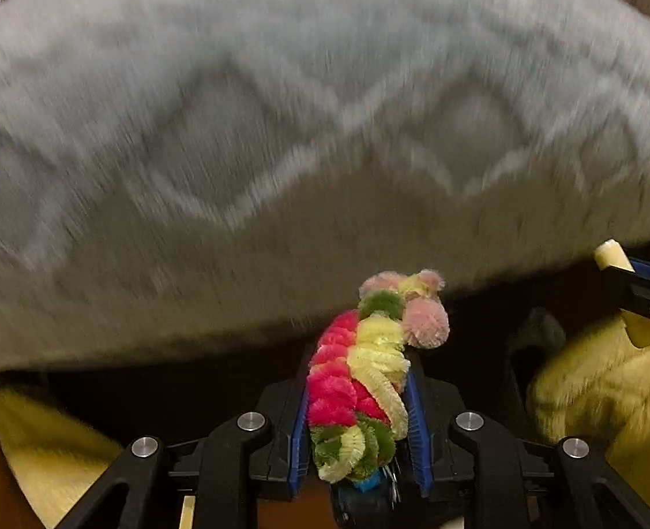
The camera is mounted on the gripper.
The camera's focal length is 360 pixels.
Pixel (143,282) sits 5.3 in from the camera.
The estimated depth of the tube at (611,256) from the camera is 5.1 in.
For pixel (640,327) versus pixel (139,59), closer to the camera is pixel (139,59).
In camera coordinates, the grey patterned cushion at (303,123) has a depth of 4.5 in.
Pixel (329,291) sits 7.0 in from the camera.
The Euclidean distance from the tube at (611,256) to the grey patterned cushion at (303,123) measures 5.9 in.
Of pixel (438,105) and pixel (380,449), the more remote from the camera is pixel (438,105).
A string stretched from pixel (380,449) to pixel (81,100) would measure 5.7 in.
